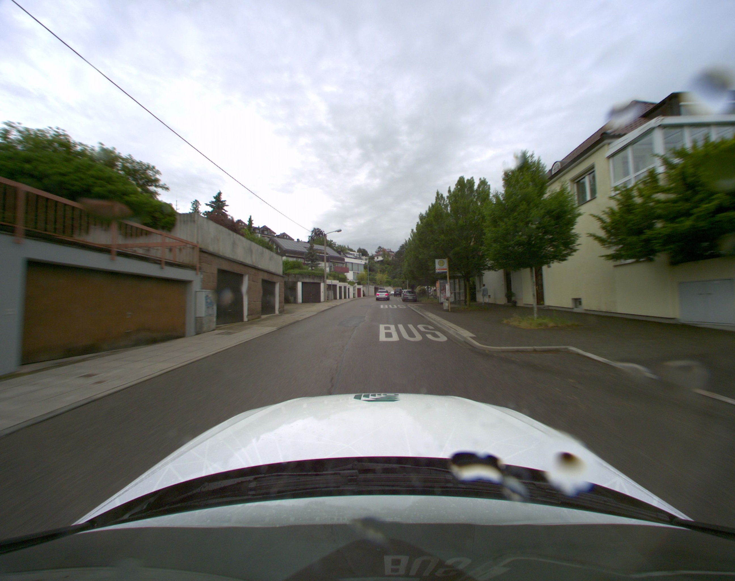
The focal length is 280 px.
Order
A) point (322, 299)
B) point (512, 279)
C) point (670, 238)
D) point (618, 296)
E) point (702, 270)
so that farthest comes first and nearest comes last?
point (322, 299), point (512, 279), point (618, 296), point (702, 270), point (670, 238)

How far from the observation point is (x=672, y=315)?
8.68m

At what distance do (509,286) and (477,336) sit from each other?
1383 centimetres

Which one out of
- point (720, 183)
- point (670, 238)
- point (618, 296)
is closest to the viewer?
point (720, 183)

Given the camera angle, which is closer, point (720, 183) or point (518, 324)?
point (720, 183)

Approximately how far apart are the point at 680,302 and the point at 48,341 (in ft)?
54.2

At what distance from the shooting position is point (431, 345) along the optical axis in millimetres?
7553

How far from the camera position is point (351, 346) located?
744cm

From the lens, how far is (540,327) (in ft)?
31.5

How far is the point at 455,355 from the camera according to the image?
647 centimetres

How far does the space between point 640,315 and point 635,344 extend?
457 centimetres

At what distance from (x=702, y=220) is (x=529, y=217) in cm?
402

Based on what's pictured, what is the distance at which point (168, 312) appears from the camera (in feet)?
29.5

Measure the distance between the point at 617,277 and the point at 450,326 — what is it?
22.4 feet

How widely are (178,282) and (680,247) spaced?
15.1 meters

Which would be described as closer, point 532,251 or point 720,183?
point 720,183

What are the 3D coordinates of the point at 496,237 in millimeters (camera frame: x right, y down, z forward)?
(4793, -1977, 10621)

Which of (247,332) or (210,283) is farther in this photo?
(210,283)

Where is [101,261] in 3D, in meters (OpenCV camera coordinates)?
(-6.55, -0.65, 6.66)

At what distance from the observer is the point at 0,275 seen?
487cm

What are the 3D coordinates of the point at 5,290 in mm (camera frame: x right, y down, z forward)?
(-6590, 28, 4933)

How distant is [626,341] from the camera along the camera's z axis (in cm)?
700

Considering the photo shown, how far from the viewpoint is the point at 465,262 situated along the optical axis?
16420 mm
